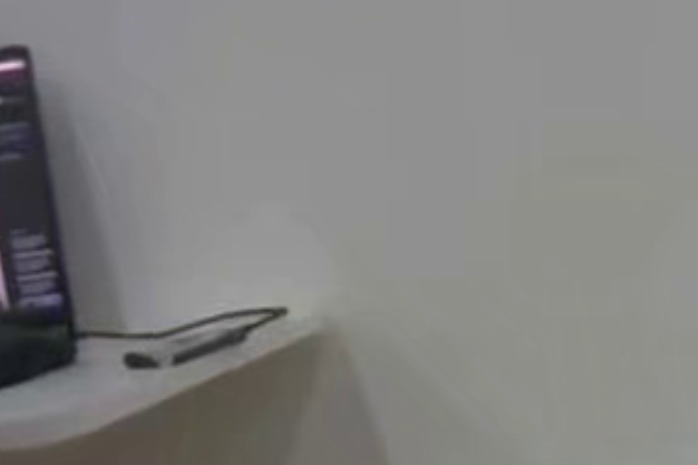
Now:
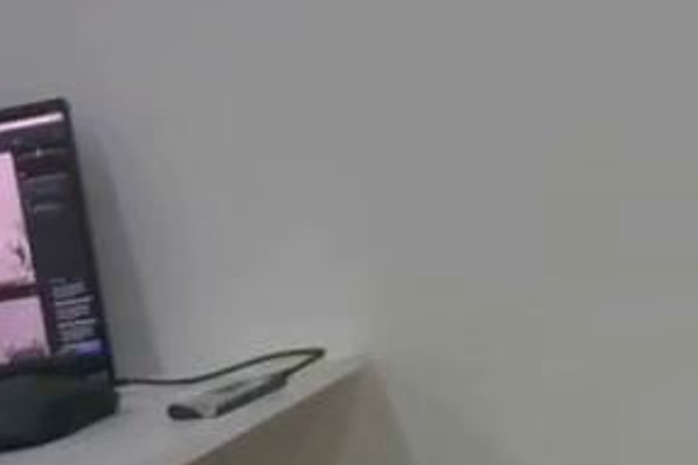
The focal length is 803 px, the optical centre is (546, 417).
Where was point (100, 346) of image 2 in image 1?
[61, 300]
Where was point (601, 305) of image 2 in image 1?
[565, 273]
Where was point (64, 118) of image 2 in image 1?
[25, 65]
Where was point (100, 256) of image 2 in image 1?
[62, 209]
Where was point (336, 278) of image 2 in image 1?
[302, 239]
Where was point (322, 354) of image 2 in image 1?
[284, 312]
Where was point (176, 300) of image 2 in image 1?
[139, 256]
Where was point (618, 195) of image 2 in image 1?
[585, 164]
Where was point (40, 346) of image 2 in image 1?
out of view
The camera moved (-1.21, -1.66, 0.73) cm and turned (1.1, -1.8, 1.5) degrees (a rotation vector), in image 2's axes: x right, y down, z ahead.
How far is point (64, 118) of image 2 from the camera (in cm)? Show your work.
Match in image 1: (25, 65)
Lens distortion: too large to triangulate
Estimated depth ≈ 71.2 cm
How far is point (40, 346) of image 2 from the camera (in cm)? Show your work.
Match in image 1: out of view, so can't triangulate
Estimated depth ≈ 74.3 cm
